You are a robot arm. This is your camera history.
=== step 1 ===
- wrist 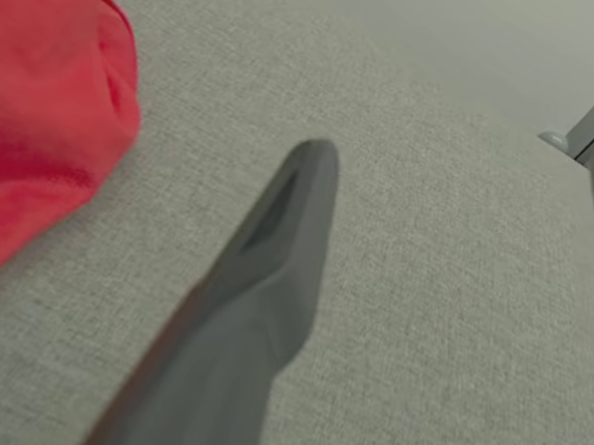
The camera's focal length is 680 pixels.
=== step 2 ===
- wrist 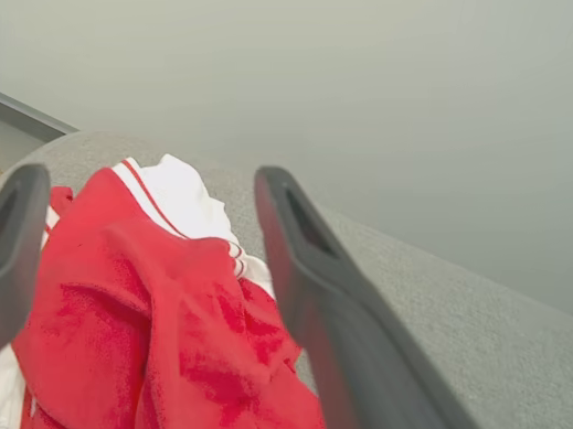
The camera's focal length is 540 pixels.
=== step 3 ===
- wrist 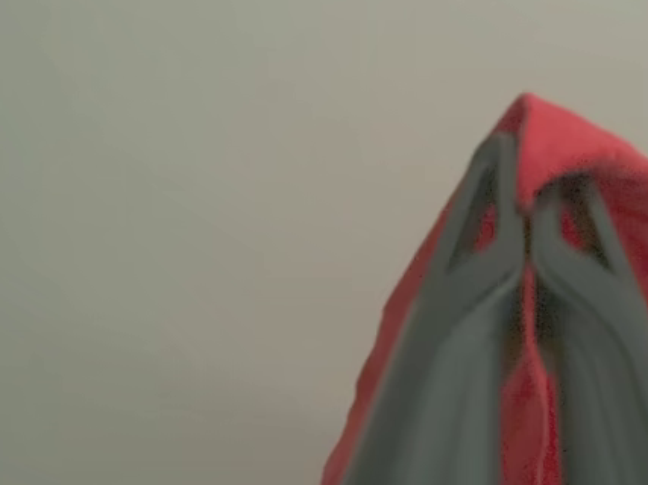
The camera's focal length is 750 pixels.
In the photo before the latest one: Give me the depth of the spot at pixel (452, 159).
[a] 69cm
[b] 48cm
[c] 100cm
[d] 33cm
[a] 69cm
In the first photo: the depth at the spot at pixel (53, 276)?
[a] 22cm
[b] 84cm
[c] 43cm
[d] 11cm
[a] 22cm
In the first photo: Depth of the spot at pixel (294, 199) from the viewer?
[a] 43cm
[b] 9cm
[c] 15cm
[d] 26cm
[b] 9cm
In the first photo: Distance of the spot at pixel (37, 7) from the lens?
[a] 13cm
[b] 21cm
[b] 21cm
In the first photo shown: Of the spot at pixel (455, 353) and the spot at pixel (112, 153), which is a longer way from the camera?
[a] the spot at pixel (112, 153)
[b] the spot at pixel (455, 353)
[b] the spot at pixel (455, 353)
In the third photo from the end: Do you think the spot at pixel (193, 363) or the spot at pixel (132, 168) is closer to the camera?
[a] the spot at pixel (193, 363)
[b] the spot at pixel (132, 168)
[a] the spot at pixel (193, 363)
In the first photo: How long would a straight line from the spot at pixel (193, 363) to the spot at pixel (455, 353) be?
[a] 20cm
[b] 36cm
[a] 20cm
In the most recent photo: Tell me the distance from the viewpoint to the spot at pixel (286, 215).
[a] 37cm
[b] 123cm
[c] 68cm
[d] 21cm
[a] 37cm
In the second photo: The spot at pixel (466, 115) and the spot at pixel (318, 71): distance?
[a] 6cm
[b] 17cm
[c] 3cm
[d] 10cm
[b] 17cm
